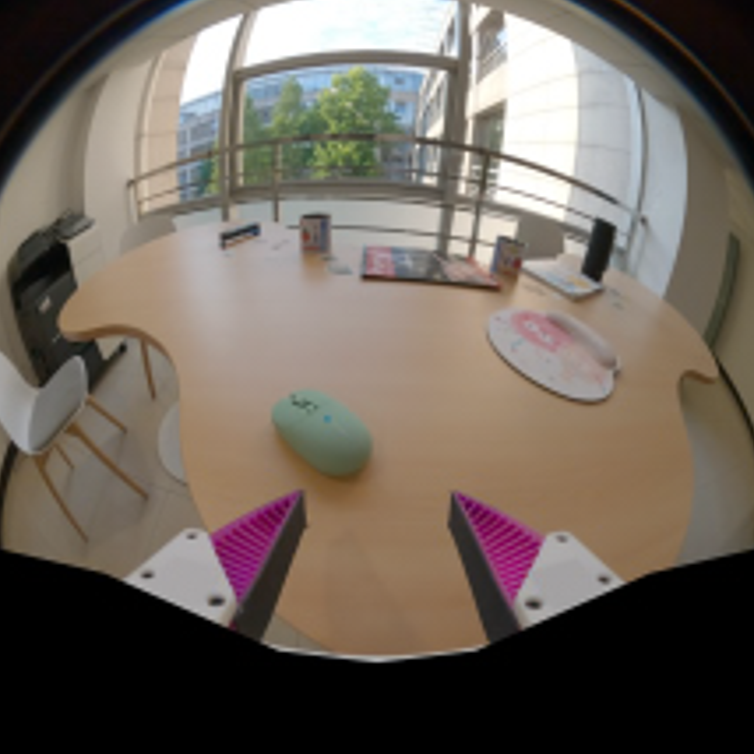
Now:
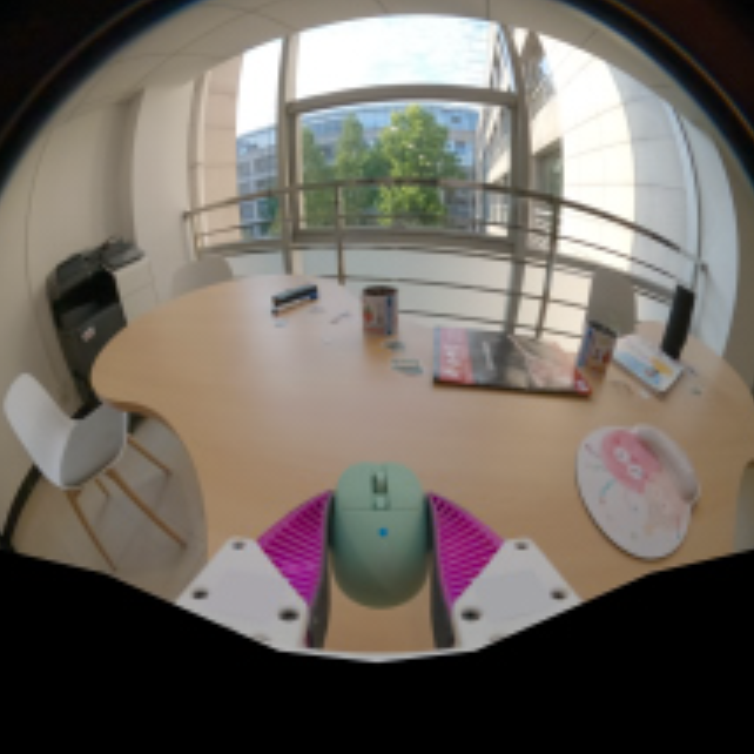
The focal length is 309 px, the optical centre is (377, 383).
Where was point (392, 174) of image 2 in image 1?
[328, 132]
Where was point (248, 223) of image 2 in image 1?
[184, 186]
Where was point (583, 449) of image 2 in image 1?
[492, 319]
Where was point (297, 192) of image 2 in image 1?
[237, 151]
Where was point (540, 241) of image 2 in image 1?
[472, 189]
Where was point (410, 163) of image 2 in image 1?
[347, 122]
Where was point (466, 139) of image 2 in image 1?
[408, 99]
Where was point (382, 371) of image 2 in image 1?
[318, 274]
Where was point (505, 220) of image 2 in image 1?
[436, 170]
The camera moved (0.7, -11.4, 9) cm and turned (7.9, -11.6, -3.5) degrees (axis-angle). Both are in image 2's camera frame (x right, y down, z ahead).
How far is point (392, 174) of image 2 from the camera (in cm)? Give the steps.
Same point in image 1: (328, 132)
Lens distortion: too large to triangulate
Depth by eye: about 155.3 cm
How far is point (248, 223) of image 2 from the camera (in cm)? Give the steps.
Same point in image 1: (184, 186)
Lens distortion: too large to triangulate
Depth by eye: about 200.2 cm
